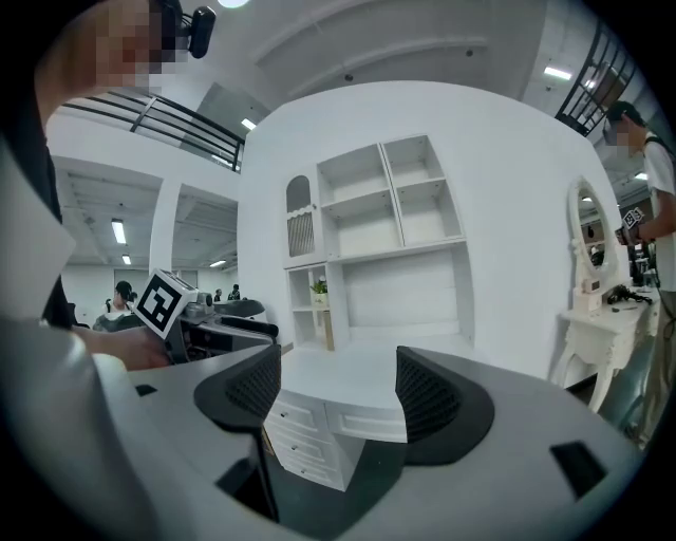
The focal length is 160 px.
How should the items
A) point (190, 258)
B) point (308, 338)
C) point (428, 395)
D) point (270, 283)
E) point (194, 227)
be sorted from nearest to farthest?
point (428, 395), point (308, 338), point (270, 283), point (194, 227), point (190, 258)

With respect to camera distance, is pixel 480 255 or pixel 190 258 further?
pixel 190 258

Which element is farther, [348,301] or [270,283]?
[270,283]

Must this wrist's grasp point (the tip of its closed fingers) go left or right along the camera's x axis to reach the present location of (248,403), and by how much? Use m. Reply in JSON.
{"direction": "left", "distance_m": 0.033}

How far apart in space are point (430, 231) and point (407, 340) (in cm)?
66.0

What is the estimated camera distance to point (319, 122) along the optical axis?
1.261 meters

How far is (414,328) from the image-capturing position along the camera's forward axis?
88.5cm

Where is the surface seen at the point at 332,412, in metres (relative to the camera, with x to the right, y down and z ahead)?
(-0.019, 0.486, 0.434)

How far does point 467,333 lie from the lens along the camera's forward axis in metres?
0.657

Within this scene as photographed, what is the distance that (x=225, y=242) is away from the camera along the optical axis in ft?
11.904

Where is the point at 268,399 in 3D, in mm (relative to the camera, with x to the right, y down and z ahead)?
(-38, 72, 70)

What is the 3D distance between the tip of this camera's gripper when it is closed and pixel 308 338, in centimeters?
104.4

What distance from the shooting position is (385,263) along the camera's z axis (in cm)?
100.6

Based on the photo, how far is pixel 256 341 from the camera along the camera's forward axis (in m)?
0.171

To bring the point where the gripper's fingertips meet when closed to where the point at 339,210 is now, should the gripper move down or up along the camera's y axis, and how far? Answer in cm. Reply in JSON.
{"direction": "up", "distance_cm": 41.6}

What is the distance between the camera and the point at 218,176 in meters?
1.604

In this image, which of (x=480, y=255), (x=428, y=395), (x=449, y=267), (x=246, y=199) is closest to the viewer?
(x=428, y=395)

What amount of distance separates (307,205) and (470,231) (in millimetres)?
956

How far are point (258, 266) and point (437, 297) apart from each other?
62.78 inches

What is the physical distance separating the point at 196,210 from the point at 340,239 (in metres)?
2.367

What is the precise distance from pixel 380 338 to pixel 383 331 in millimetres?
51

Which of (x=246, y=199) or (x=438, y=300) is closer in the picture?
(x=438, y=300)

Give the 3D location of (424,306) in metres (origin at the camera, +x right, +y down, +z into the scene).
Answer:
(0.529, 0.231, 0.899)

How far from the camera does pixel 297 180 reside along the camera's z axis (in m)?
0.947

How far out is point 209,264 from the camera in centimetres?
500.6

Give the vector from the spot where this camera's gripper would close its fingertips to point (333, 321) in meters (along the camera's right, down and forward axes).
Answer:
(-0.018, 0.227, 0.723)

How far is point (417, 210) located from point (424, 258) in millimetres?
299
